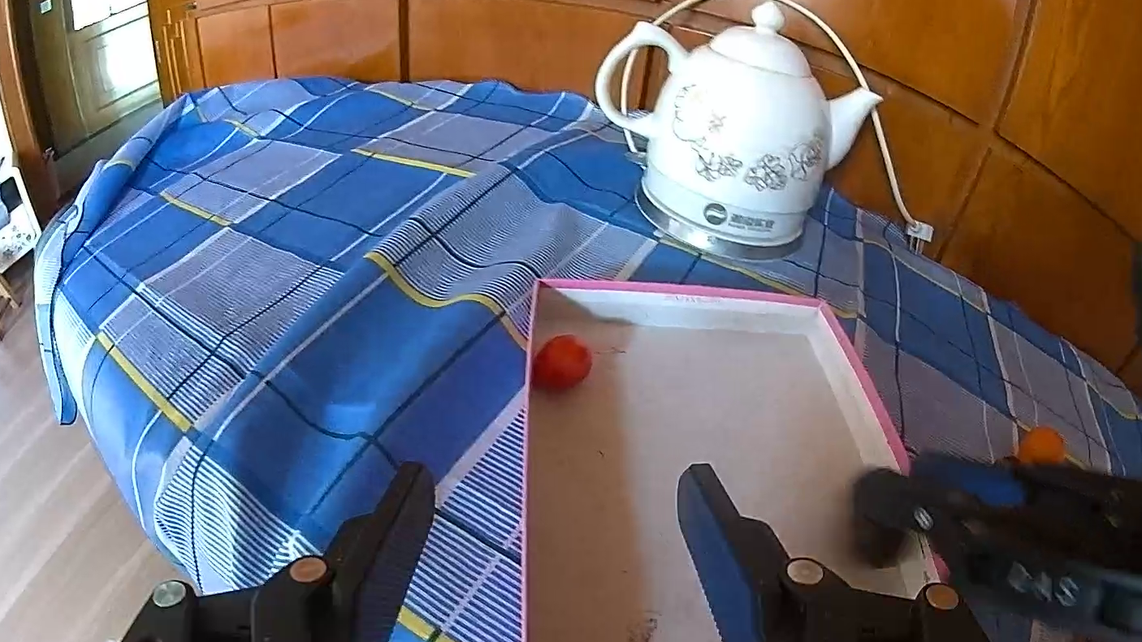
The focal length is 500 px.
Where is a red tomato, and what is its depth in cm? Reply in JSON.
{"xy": [564, 358], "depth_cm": 24.7}
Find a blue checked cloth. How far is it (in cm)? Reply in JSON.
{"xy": [284, 299], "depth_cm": 29.9}
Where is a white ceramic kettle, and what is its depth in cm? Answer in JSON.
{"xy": [745, 135], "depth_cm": 31.2}
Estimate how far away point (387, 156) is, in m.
0.46
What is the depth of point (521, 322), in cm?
28.1
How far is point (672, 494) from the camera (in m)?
0.22
